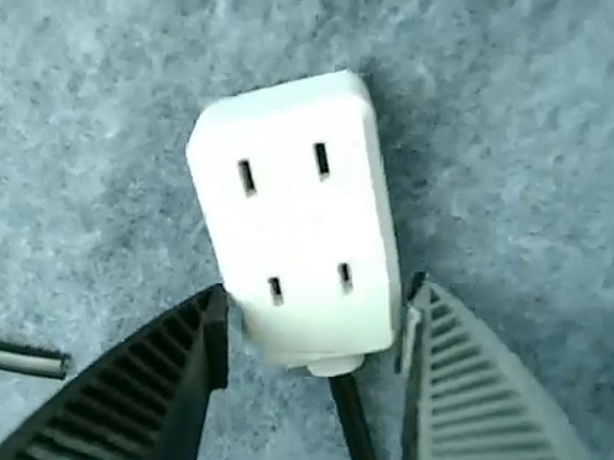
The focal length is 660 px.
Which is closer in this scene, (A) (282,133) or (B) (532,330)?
(A) (282,133)

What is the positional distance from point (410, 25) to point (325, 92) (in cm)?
2.2

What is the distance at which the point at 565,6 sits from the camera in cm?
11.3

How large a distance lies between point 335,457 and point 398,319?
0.04 metres

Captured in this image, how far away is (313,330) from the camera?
0.397 feet

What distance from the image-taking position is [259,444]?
0.15 metres

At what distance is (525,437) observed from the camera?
0.09 m

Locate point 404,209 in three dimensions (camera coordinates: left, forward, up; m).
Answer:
(-0.019, 0.128, 0.004)

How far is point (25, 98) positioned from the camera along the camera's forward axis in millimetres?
123

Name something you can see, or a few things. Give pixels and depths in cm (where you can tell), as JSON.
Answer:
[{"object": "black cord", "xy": [360, 449]}, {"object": "white outlet block", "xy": [301, 215], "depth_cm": 11.1}]

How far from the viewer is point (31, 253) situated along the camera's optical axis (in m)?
0.13

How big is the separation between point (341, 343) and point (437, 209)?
3.1 cm

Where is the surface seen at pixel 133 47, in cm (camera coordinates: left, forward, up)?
(3.2, 11.8, 3.3)

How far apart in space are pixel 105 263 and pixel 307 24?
0.06 meters

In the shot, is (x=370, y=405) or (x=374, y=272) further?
(x=370, y=405)

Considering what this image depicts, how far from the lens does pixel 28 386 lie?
14.6 cm

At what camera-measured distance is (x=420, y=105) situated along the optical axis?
0.395 ft
